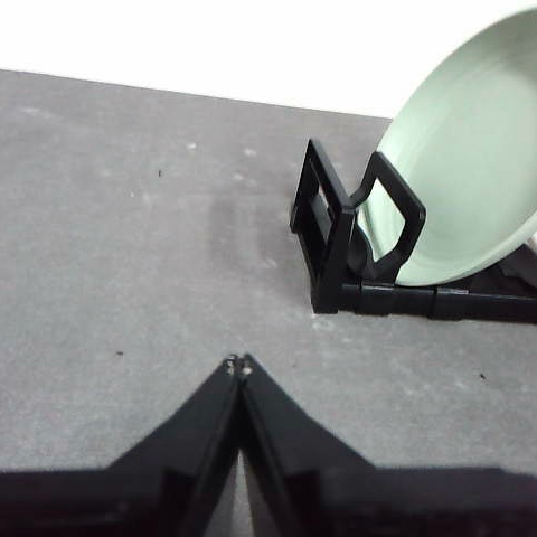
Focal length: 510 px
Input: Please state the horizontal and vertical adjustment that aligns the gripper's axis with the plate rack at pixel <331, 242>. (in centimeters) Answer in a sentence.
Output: To center the plate rack at pixel <331, 242> on the tool axis, the gripper moves 5.7 cm right and 2.3 cm down.
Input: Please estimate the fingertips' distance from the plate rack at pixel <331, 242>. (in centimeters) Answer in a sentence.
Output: Distance from the claw tips to the plate rack at pixel <331, 242> is estimated at 19.5 cm.
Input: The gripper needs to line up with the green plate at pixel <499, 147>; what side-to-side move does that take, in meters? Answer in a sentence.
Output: The lateral move that lines the hand up with the green plate at pixel <499, 147> is 0.172 m right.
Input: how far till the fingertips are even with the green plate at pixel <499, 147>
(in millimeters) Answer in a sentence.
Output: The fingertips would draw level with the green plate at pixel <499, 147> after a forward move of 229 mm.
